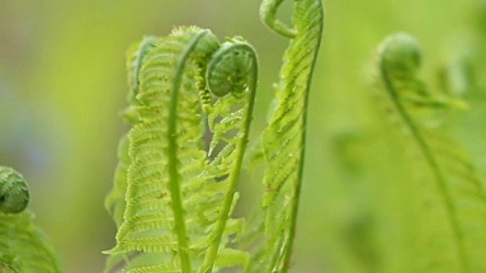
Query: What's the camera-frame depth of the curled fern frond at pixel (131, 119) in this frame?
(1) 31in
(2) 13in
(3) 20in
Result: (1)
